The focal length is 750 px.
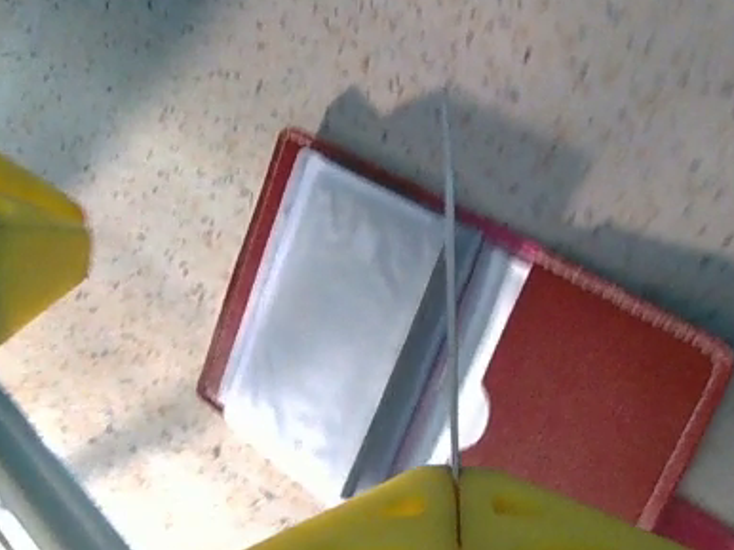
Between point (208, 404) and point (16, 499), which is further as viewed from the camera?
point (16, 499)

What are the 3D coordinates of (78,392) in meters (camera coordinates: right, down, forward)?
(-0.121, 0.049, 0.333)

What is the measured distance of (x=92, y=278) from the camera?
1.069 ft

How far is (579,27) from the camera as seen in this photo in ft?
0.634

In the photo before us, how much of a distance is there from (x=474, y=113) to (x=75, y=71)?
201 millimetres

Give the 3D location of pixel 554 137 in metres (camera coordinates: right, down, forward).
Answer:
(0.051, -0.038, 0.199)

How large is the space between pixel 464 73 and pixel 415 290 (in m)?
0.065

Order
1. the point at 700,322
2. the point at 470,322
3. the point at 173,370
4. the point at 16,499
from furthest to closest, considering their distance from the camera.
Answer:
the point at 16,499 > the point at 173,370 > the point at 470,322 > the point at 700,322

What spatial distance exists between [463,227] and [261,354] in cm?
8.3

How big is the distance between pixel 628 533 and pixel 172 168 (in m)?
0.254

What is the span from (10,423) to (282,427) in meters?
0.185

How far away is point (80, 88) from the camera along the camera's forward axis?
1.082 ft

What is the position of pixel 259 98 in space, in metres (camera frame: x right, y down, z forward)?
(-0.038, -0.063, 0.266)

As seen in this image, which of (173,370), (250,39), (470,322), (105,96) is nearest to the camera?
(470,322)

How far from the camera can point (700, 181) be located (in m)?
0.176

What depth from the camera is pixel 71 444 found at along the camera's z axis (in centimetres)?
33.6

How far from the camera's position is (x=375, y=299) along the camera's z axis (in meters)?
0.221

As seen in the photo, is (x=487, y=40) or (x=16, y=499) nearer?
(x=487, y=40)

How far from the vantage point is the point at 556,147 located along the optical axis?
0.198 meters

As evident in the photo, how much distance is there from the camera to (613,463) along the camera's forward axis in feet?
0.599

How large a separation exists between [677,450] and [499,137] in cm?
9.6

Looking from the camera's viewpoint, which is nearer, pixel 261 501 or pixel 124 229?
pixel 261 501

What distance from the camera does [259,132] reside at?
0.874 feet
